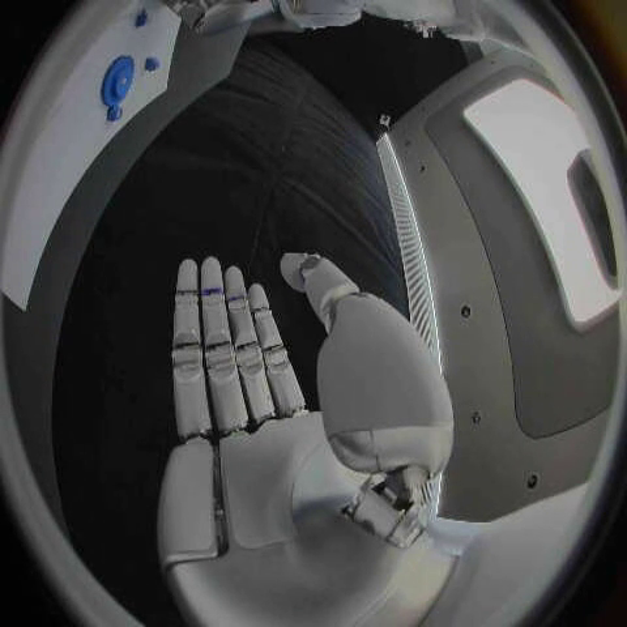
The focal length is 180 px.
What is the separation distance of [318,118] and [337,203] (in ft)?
2.606

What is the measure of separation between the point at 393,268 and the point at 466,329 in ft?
2.281

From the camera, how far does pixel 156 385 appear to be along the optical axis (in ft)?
1.096

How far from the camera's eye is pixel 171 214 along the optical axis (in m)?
0.462

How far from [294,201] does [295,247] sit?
21.2 cm

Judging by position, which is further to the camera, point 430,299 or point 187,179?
point 430,299

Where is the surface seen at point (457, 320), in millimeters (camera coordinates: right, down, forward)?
(1152, 49, 1075)

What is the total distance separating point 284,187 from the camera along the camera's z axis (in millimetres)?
782

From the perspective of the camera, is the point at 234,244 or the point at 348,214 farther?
the point at 348,214

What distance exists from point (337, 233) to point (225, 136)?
2.362 ft

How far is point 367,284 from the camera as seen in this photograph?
40.94 inches

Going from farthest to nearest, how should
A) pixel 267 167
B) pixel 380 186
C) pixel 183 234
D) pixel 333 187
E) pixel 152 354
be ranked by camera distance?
pixel 380 186
pixel 333 187
pixel 267 167
pixel 183 234
pixel 152 354

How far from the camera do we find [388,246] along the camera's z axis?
1.332 metres

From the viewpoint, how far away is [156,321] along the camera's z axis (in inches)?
14.57

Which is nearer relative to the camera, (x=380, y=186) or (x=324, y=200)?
(x=324, y=200)

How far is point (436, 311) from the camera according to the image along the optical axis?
120.5cm

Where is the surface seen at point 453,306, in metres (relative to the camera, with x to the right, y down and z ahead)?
(1.153, -0.041, 1.121)

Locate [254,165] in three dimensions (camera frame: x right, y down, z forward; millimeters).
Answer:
(-252, -553, 699)

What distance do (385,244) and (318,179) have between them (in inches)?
27.53

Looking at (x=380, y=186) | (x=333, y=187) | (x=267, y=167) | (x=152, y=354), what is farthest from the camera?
(x=380, y=186)

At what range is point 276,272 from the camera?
68.1cm

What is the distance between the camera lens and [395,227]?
1505 millimetres

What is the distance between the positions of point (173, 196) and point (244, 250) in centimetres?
32.1
